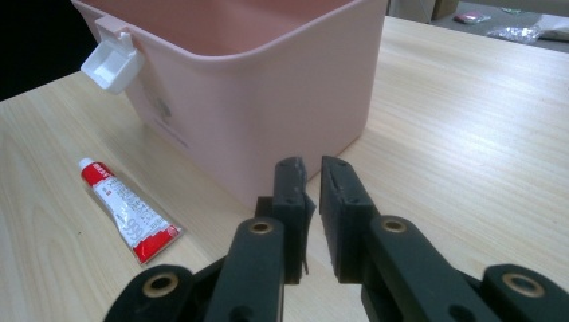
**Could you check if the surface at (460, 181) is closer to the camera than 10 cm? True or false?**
False

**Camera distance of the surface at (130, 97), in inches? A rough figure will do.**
Maybe 11 in.

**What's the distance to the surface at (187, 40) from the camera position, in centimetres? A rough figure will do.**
Around 33 cm.

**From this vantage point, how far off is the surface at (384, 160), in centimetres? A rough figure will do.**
Approximately 25 cm.

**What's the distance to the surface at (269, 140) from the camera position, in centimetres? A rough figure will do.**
That's 18 cm.

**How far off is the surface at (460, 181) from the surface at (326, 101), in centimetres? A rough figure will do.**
They're about 13 cm apart.

